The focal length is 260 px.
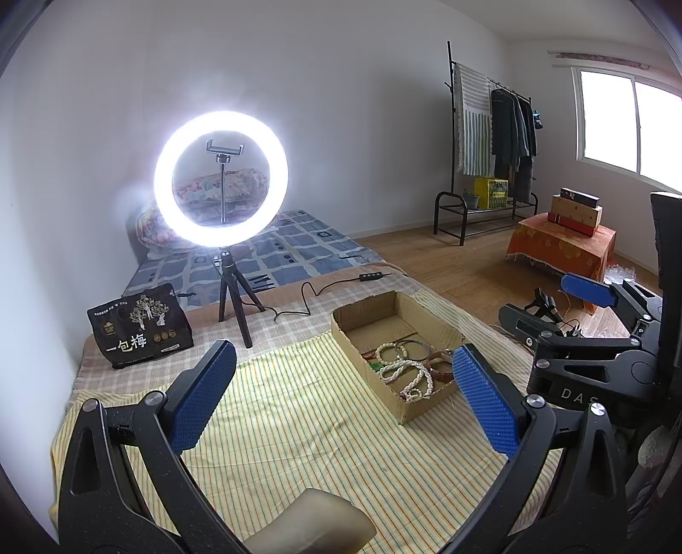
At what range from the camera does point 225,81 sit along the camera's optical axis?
1.215m

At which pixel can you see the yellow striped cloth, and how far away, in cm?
(299,426), 33.9 cm

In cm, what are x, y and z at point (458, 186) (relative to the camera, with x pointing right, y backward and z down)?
(105.7, -214.9, -74.8)

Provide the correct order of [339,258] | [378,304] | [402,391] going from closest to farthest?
[402,391]
[378,304]
[339,258]

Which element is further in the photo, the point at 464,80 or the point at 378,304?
the point at 464,80

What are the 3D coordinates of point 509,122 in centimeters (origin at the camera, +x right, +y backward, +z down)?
(143.9, -165.9, -126.0)

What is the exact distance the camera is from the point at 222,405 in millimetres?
366

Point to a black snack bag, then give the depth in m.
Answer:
(141, 328), 0.431 m

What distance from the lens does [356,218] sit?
6.568 feet

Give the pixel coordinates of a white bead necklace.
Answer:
[405,371]

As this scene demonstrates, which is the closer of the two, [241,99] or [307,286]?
[307,286]

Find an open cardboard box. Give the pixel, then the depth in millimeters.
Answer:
(362, 309), 545 millimeters

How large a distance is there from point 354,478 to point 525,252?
172.3cm

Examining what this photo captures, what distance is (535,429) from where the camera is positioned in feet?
0.166

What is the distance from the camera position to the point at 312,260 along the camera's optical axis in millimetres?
945

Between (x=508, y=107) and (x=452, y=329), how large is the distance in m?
2.273

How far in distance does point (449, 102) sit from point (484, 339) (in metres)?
2.328

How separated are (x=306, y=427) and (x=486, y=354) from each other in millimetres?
362

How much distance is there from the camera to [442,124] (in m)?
1.992

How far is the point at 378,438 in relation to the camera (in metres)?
0.317

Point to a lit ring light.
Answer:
(164,183)

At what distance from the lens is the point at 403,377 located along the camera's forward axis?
1.351 ft
